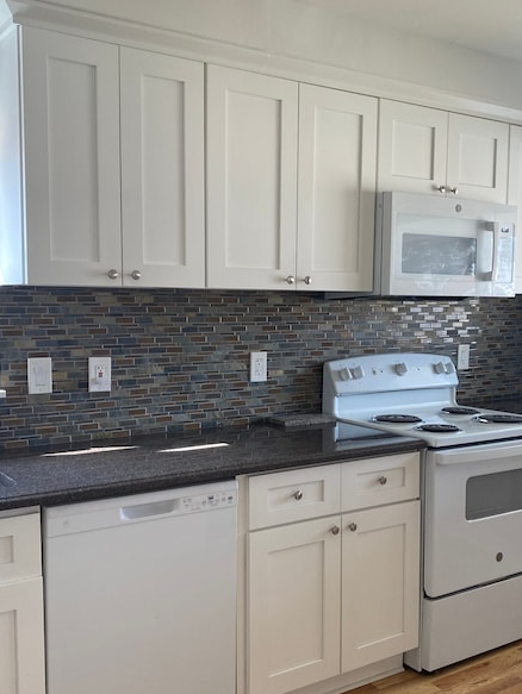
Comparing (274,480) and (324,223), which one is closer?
(274,480)

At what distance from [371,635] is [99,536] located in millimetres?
1108

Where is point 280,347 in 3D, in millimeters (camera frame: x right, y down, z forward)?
(78, 1, 3055)

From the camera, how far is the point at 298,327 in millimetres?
3102

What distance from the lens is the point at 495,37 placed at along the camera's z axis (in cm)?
301

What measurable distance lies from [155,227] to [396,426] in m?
1.18

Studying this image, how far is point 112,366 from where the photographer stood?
267 centimetres

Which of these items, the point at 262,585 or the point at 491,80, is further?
the point at 491,80

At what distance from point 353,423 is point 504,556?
2.52ft

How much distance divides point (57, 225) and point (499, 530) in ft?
6.29

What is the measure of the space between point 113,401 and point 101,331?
246 millimetres

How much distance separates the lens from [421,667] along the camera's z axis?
2.73 metres

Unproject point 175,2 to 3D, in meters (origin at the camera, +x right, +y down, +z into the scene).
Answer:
(-0.26, -1.05, 2.41)

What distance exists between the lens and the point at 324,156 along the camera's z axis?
2804 millimetres

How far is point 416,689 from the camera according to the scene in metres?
2.63

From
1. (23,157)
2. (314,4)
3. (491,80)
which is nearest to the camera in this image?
(23,157)

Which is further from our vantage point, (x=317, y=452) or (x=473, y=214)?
(x=473, y=214)

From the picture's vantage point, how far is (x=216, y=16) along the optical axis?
2.49m

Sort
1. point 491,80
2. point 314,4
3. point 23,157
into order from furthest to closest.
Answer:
1. point 491,80
2. point 314,4
3. point 23,157

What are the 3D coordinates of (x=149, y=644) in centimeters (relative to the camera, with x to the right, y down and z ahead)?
(-31, 83, 211)

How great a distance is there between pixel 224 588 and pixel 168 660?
252 mm

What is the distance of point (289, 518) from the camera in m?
2.38

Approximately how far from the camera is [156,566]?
2.12m
